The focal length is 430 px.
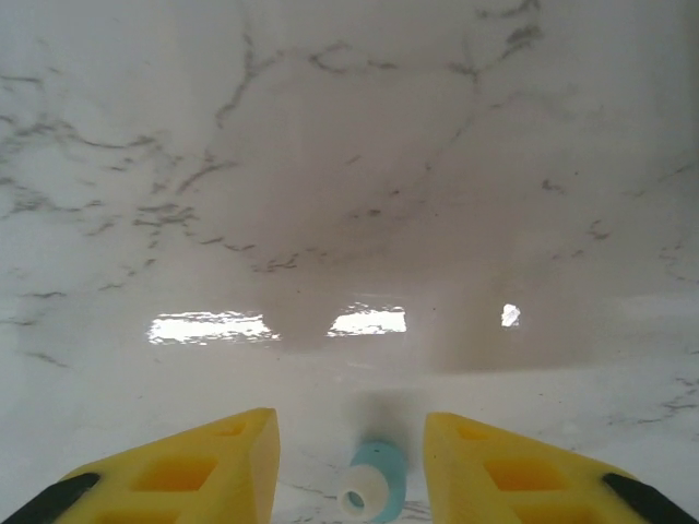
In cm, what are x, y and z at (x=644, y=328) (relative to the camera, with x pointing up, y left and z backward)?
(-1.4, -6.5, -9.4)

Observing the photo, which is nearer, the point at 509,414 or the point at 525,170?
the point at 525,170

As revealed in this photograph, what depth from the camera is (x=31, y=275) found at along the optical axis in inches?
4.16

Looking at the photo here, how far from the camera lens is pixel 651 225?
0.279 ft

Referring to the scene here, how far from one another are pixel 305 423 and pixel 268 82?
8.5 centimetres

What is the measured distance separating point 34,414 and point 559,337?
14.6 centimetres

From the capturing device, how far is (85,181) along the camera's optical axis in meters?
0.094

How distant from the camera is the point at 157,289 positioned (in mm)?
103

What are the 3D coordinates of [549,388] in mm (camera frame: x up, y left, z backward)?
(-30, -48, -104)

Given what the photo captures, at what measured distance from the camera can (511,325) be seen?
0.098 m

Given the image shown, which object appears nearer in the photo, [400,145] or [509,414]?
[400,145]

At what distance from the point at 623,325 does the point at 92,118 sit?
0.122 m

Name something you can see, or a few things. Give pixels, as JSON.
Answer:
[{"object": "tiny teal rounded earbud", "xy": [368, 480]}]

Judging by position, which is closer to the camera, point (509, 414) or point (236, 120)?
point (236, 120)

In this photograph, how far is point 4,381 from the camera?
0.122 meters

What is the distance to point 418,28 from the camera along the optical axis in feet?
0.246

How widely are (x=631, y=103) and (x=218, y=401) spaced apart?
4.54 inches

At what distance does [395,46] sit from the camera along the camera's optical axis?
0.077m
